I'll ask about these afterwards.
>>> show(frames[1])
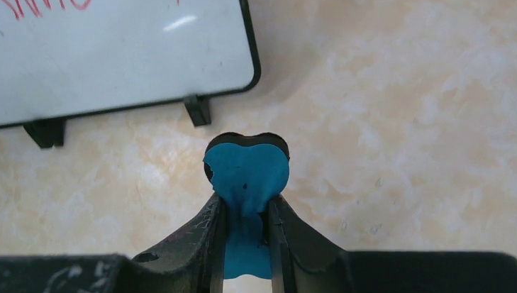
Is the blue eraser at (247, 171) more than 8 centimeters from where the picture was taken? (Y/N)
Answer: Y
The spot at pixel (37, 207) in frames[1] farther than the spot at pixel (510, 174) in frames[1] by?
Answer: around 5.4 centimeters
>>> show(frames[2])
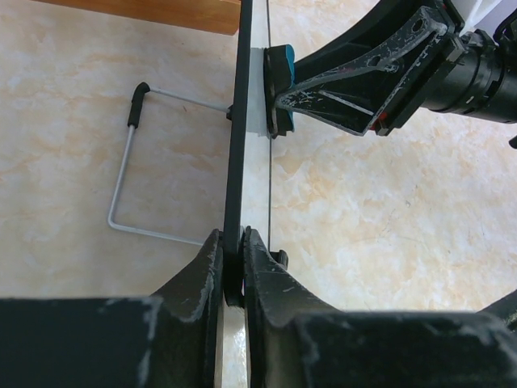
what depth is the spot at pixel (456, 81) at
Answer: around 26.2 centimeters
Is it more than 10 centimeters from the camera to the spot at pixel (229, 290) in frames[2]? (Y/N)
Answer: Y
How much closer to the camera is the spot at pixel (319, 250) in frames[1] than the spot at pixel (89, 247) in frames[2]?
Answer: 18.8 centimeters
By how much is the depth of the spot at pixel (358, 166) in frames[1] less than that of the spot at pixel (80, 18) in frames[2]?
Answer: 8.2 centimeters
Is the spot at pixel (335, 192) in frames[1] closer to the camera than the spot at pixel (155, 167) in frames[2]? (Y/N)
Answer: Y
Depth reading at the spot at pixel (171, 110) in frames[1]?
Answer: around 29.7 centimeters
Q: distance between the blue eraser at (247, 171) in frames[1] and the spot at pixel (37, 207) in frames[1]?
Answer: around 27.4 centimeters
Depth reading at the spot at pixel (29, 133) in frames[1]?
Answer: around 28.9 centimeters
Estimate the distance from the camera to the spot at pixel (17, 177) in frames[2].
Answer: around 26.0 centimeters
